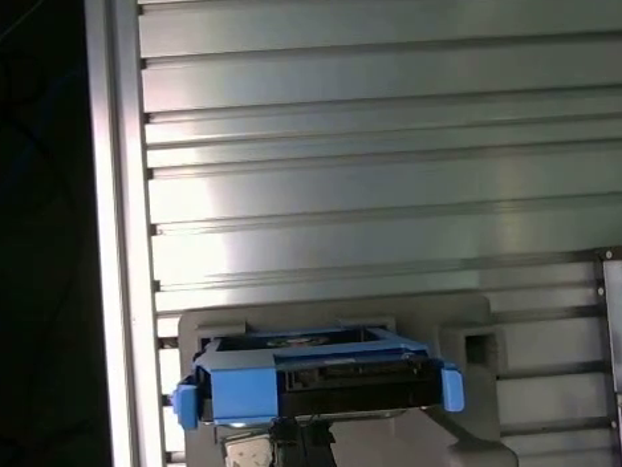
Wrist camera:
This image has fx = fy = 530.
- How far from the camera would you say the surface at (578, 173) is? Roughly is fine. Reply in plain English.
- The z-distance from the camera to the surface at (578, 173) is 16 inches.
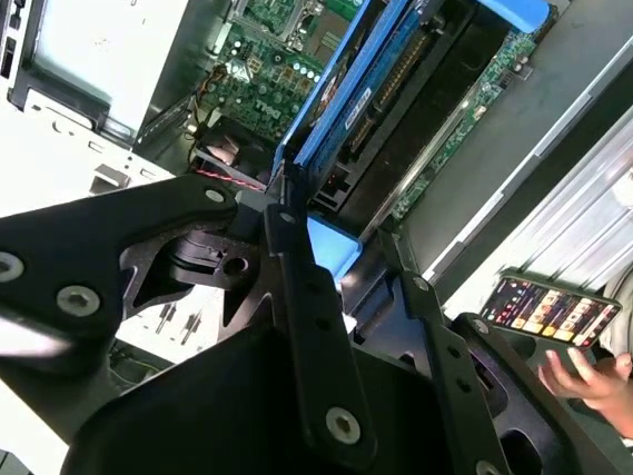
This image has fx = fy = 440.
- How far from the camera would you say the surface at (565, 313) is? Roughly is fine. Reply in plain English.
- The z-distance from the camera to the surface at (565, 313) is 22 inches.
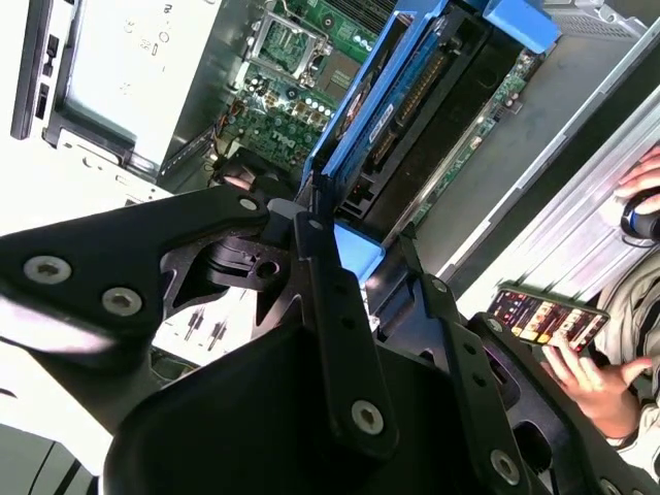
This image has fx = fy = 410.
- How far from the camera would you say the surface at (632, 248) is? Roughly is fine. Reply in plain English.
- The z-distance from the camera to the surface at (632, 248) is 19 inches.
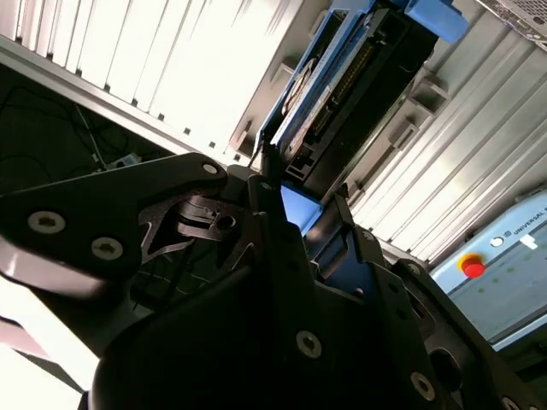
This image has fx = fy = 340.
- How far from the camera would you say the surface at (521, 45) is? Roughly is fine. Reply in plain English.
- The z-distance from the camera to the surface at (521, 45) is 16 inches.
